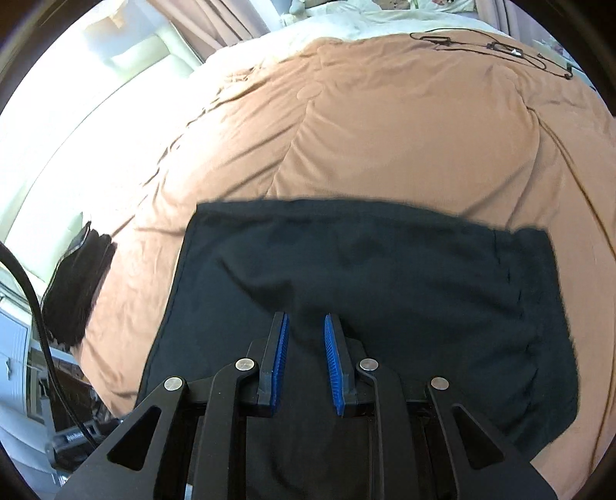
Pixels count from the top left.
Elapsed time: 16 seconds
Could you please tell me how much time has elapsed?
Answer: The elapsed time is 16 seconds.
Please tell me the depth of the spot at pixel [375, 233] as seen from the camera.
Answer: Approx. 208 millimeters
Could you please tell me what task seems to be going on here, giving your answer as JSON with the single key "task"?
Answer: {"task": "handling or folding a dark garment or cloth"}
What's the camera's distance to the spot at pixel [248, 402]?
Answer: Approx. 68 millimeters
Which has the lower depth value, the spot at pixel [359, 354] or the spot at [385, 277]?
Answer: The spot at pixel [359, 354]
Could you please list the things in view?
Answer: I can see a dark cloth, a peach-coloured sheet, a black and blue gripper, a folded black item, some dark cables and a curtain.
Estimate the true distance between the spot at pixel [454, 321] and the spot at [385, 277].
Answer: Approx. 65 millimeters
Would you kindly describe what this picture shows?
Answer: A dark piece of fabric lies on a peach-coloured sheet in front of a black gripper with blue-edged fingers, seen through a wide-angle lens.
